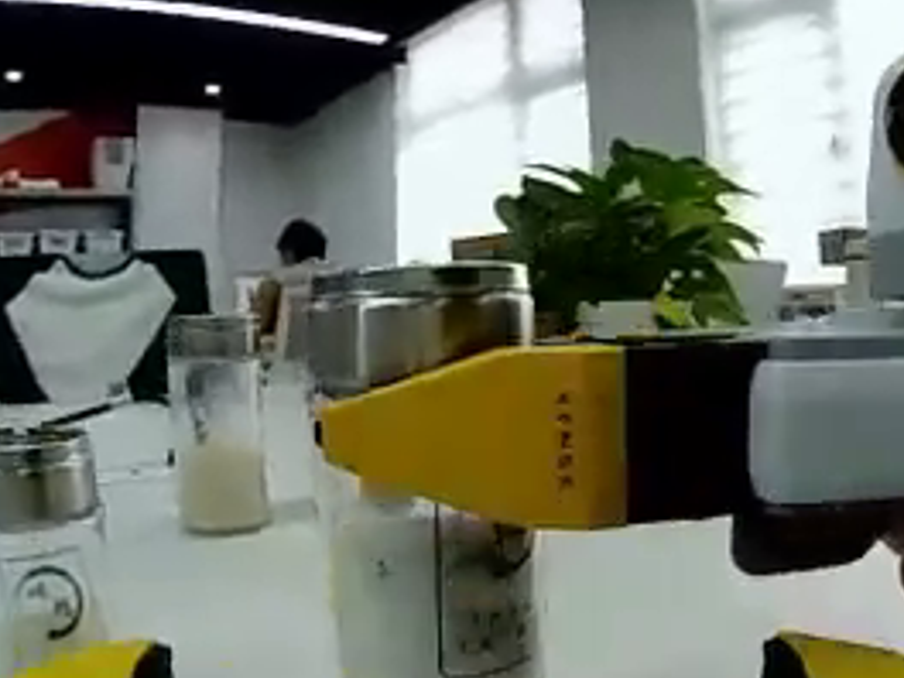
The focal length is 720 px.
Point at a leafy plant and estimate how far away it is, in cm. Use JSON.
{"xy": [645, 227], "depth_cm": 92.8}
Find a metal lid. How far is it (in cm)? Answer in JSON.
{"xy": [22, 477], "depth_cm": 16.1}
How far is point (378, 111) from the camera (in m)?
4.644
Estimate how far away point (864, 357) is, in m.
0.085
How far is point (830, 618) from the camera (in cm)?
23.7
